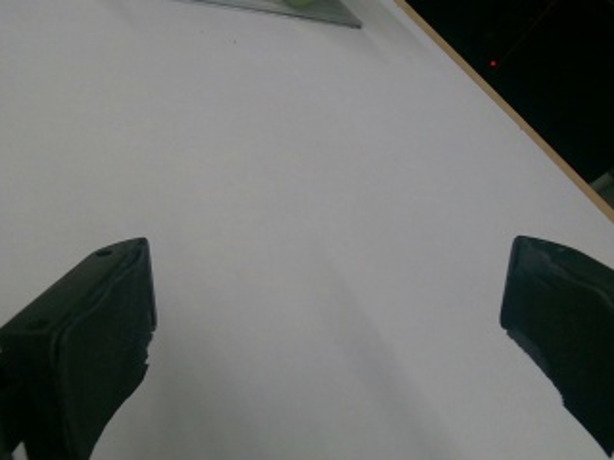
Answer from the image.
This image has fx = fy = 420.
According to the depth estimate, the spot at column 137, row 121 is 19 cm from the camera.
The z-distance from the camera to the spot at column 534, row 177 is 35 cm.
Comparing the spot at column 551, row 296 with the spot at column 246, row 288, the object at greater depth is the spot at column 246, row 288.
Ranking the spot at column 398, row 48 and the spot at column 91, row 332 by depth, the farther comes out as the spot at column 398, row 48.
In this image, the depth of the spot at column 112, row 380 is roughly 7 cm.
